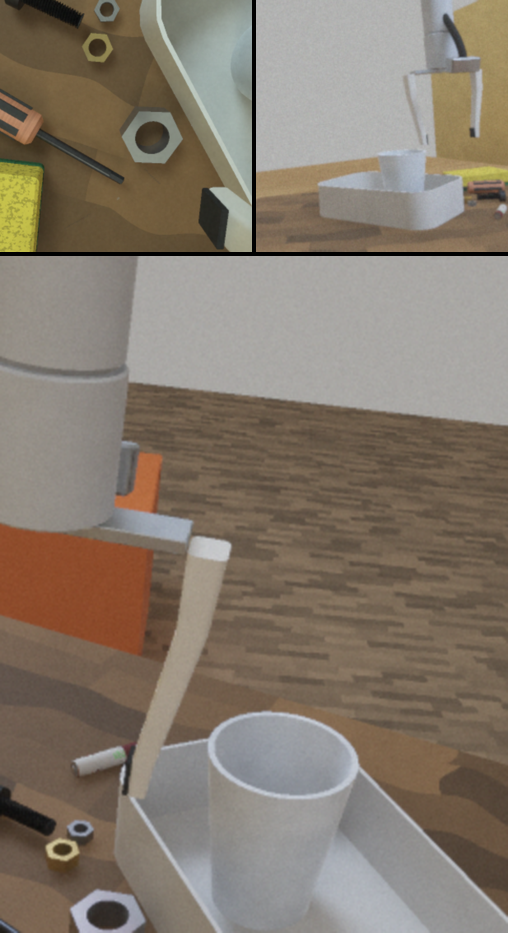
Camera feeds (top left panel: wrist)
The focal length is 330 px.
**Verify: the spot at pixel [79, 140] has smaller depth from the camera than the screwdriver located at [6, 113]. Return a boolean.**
False

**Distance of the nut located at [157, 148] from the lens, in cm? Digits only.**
21.3

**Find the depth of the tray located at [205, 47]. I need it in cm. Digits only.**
20.8

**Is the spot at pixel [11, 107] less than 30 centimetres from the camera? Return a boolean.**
True

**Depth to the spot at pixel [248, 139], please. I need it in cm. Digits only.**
22.6

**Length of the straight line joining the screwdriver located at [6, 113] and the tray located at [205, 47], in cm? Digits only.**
12.6

